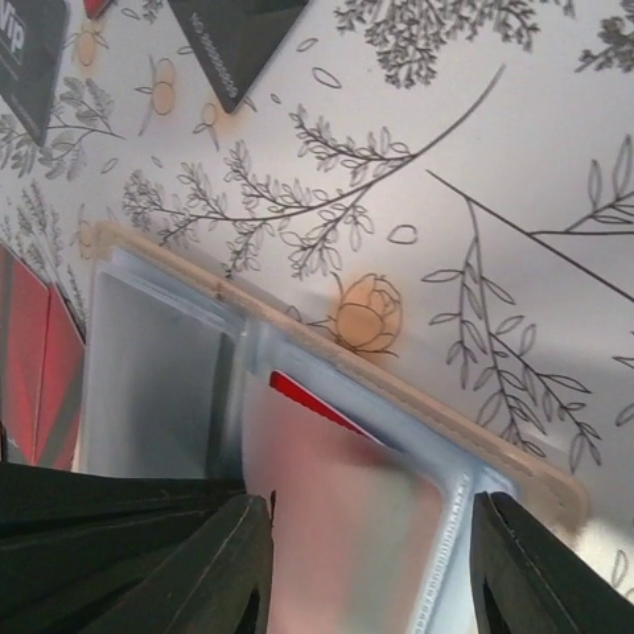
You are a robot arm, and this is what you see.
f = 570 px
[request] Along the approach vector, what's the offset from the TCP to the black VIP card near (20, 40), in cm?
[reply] 16.0 cm forward.
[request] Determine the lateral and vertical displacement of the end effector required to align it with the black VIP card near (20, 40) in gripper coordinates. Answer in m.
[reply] Shift 0.137 m left and 0.077 m up.
